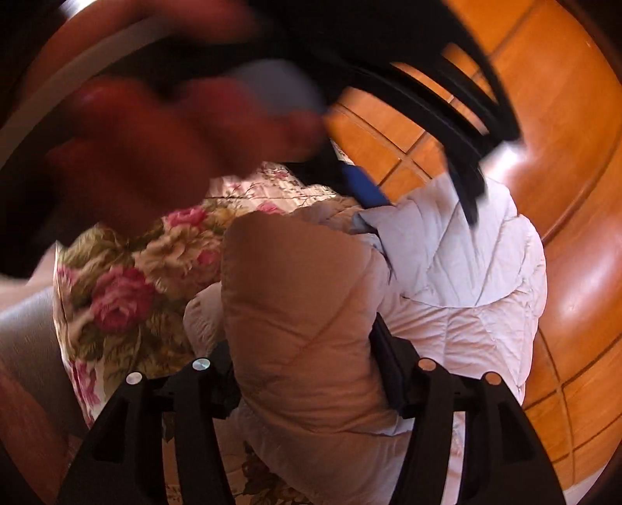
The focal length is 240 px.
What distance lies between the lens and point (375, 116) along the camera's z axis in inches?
22.46

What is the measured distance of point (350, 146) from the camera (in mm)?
640

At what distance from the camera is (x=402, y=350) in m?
0.08

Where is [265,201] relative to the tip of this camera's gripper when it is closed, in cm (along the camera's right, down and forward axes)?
(-6.4, -11.6, 18.6)

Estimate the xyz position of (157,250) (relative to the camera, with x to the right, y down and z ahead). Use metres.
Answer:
(-0.125, -0.007, 0.165)

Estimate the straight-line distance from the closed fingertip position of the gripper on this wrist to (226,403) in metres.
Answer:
0.07

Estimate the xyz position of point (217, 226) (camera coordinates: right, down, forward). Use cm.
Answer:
(-9.4, -3.4, 22.6)

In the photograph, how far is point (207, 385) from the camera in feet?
0.21

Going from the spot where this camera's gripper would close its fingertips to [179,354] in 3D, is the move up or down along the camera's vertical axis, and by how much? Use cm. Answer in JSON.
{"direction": "down", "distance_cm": 2.4}

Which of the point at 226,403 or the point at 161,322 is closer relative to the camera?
the point at 226,403

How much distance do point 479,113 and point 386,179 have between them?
0.56 metres

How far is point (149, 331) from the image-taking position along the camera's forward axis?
12.3 centimetres

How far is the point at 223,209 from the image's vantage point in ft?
0.82

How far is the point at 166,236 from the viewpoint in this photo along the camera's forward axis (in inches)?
7.03

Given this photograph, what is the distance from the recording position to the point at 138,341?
0.11 meters

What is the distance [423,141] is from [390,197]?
0.18m

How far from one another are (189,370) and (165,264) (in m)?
0.12

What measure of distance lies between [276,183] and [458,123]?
324 millimetres

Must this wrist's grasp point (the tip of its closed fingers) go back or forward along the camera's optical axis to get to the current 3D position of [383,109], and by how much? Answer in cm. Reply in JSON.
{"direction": "forward", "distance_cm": 42.0}

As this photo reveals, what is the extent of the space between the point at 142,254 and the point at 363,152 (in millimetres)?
619

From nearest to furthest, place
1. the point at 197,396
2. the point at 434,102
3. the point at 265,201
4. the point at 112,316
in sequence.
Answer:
the point at 197,396 < the point at 434,102 < the point at 112,316 < the point at 265,201

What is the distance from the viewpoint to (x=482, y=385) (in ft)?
0.18

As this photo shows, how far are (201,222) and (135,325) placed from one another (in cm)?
12.4

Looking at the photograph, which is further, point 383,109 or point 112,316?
point 383,109

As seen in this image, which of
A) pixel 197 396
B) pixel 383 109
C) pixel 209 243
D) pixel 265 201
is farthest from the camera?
pixel 383 109

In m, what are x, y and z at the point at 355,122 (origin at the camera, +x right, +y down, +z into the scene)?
(0.129, -0.402, 0.614)

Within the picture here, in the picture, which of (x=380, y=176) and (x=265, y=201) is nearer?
(x=265, y=201)
